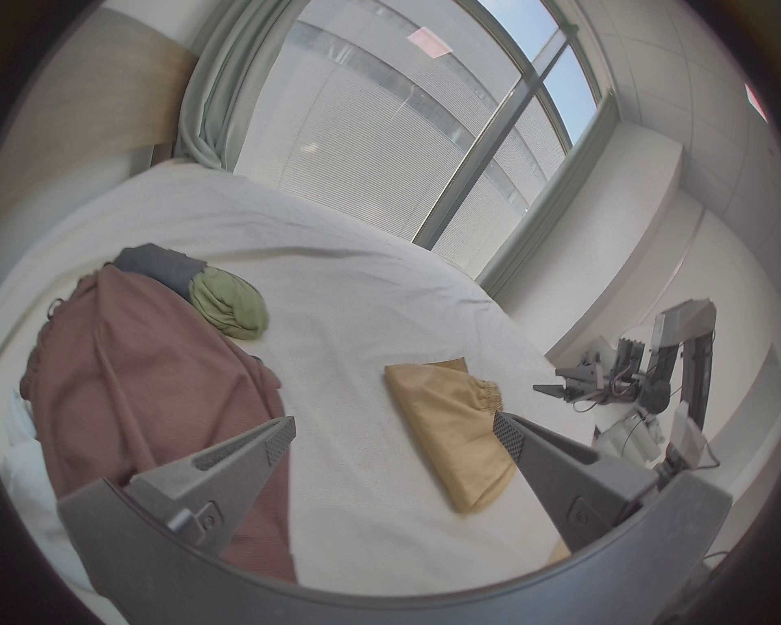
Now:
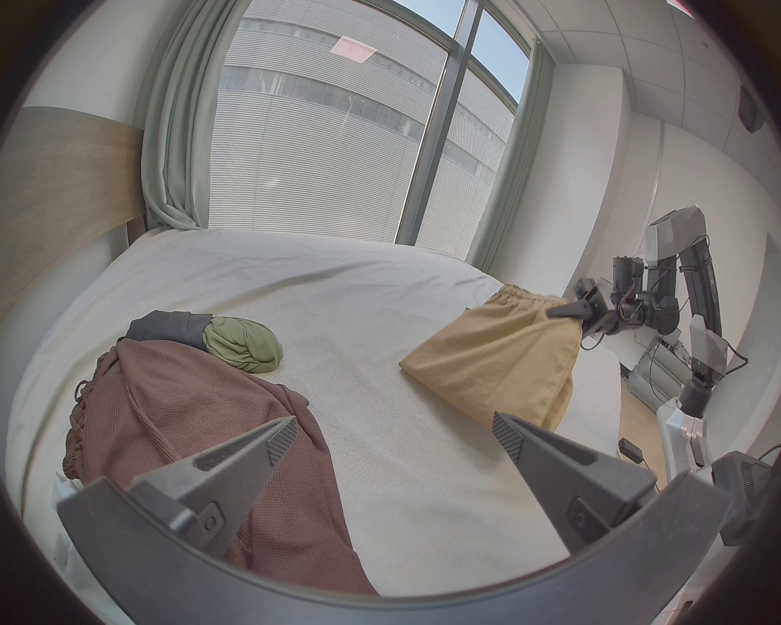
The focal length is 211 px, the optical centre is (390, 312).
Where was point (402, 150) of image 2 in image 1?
[446, 155]
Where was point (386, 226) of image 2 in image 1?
[408, 223]
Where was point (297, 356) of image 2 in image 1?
[282, 331]
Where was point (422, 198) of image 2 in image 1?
[452, 208]
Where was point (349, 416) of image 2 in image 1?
[319, 411]
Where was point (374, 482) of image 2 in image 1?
[327, 487]
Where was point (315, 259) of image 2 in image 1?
[330, 236]
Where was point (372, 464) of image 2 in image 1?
[330, 468]
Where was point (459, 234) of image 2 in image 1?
[476, 253]
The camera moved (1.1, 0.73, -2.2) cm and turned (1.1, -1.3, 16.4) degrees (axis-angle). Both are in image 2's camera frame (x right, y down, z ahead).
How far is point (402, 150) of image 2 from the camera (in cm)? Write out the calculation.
In image 1: (446, 155)
Lens distortion: too large to triangulate
Depth by eye ≈ 122.7 cm
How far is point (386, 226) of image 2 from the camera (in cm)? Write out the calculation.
In image 1: (408, 223)
Lens distortion: small
Corrected for the turn = (408, 223) rotated by (-1.1, 1.3, -16.4) degrees = (387, 225)
Parallax in x = 387 − 386 = 1 px, too small to triangulate
Depth by eye ≈ 148.7 cm
